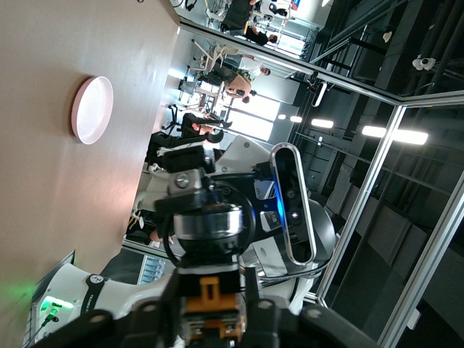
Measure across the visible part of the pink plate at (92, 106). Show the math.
True span ~ 18.6 cm
Opposite edges: (83, 143), (100, 76)
Span in pixels = sqrt((100 - 83)**2 + (143 - 76)**2) = 69 px
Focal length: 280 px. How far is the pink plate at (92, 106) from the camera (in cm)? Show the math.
Distance = focal length * true span / span in pixels = 280 * 18.6 / 69 = 75.5 cm
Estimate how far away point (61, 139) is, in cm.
67.6
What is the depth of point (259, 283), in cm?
14.3
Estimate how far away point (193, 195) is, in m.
0.148
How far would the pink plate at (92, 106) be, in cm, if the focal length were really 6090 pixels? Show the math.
Distance = focal length * true span / span in pixels = 6090 * 18.6 / 69 = 1641.7 cm
